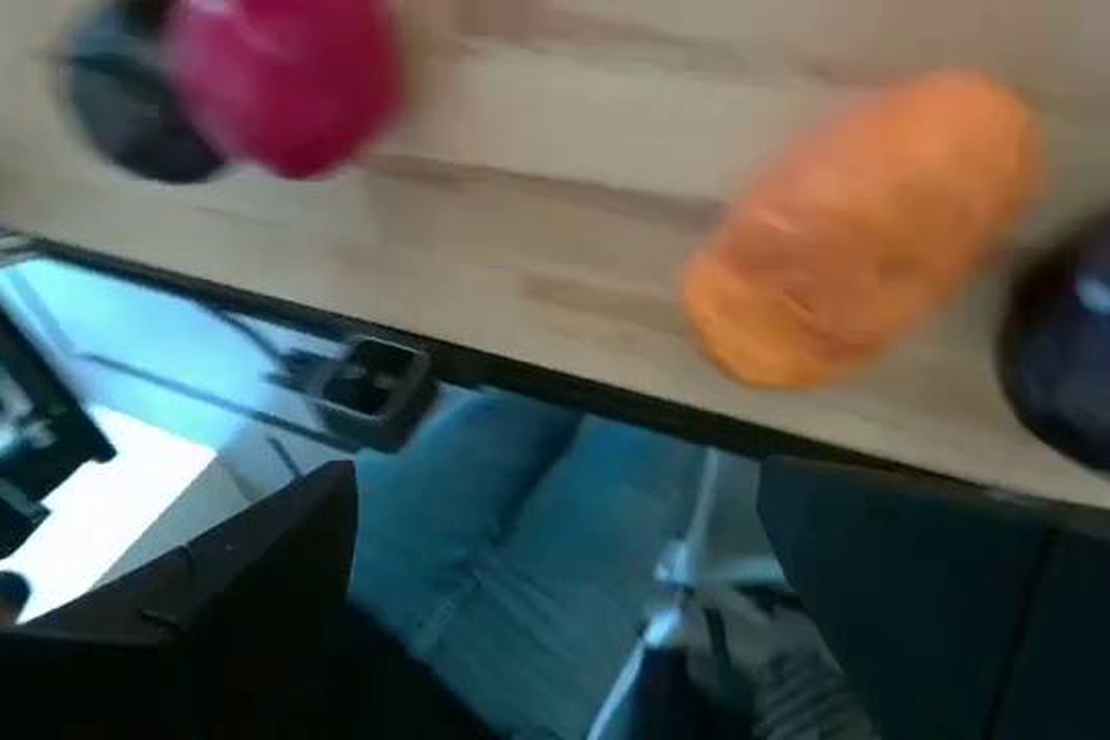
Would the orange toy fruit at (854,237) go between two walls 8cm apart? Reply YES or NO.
YES
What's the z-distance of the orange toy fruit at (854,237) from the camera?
0.143m
